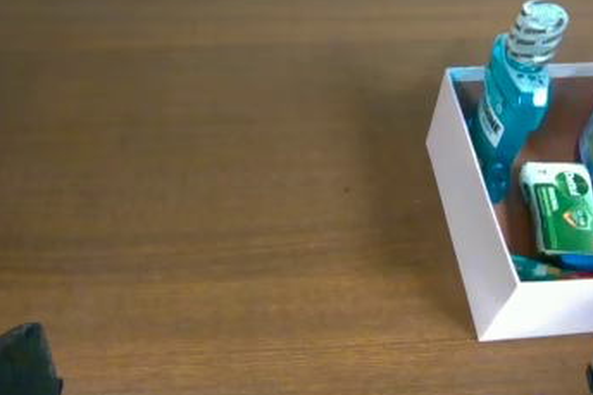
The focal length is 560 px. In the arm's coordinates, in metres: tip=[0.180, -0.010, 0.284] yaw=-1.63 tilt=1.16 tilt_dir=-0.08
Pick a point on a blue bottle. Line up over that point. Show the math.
Blue bottle: at (512, 106)
Spot straight below the gripper: below the picture
Gap right in the picture ≈ 0.134 m
Gap up in the picture ≈ 0.237 m
Picture right, in the arm's axes = (cos(yaw), sin(yaw)) = (cos(-1.63), sin(-1.63)) = (-0.059, -0.998)
Picture up, in the arm's axes = (-sin(yaw), cos(yaw)) = (0.998, -0.059)
Move = gap right × picture right + gap up × picture up = 0.134 × (-0.059, -0.998) + 0.237 × (0.998, -0.059) = (0.229, -0.148) m
Target = tip + move = (0.180, -0.010) + (0.229, -0.148) = (0.409, -0.158) m
Length of the move = √(0.229² + (-0.148)²) = 0.273 m
Lined up already (within 0.02 m)? 0.273 ≥ 0.02, so no
